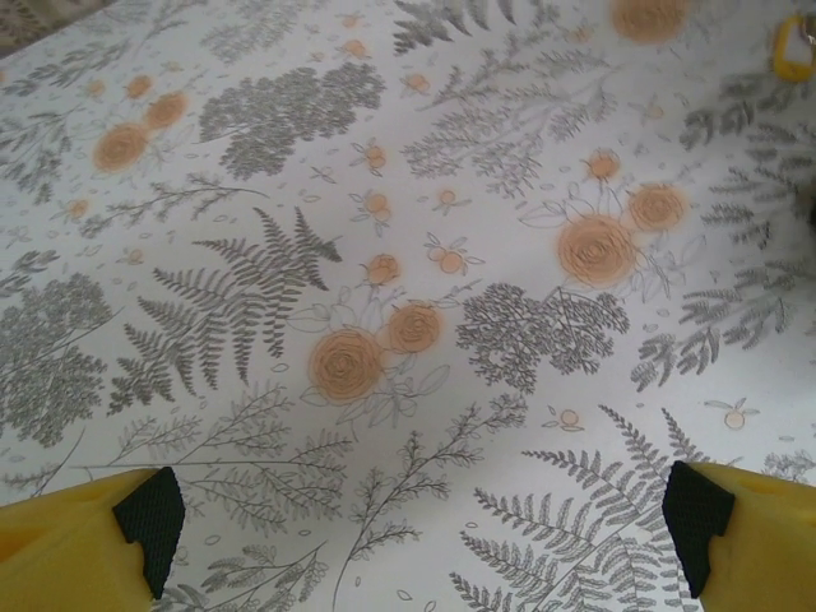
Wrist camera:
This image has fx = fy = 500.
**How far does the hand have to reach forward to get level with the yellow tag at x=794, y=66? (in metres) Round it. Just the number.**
0.25

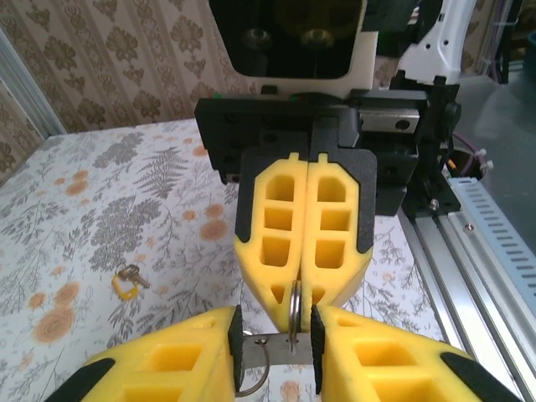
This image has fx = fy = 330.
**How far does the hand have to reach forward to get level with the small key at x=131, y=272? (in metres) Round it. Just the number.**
0.27

